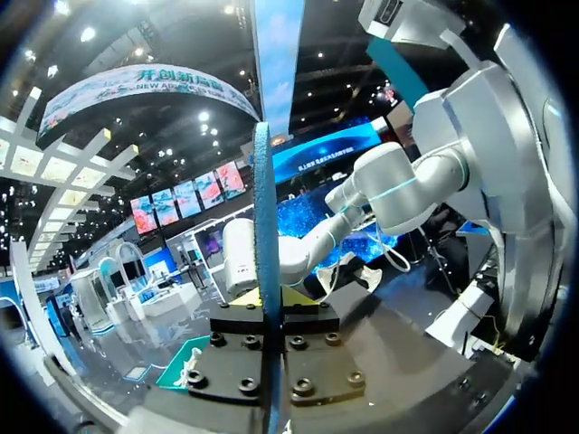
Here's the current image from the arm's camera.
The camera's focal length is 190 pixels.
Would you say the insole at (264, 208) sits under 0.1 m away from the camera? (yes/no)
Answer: yes
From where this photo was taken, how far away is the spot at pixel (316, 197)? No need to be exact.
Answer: approximately 2.4 m
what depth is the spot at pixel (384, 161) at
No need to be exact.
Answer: approximately 0.3 m
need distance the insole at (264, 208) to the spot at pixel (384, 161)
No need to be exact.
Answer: approximately 0.3 m
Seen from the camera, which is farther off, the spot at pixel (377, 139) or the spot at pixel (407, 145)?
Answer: the spot at pixel (407, 145)
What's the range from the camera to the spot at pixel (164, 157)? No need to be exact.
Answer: approximately 5.4 m
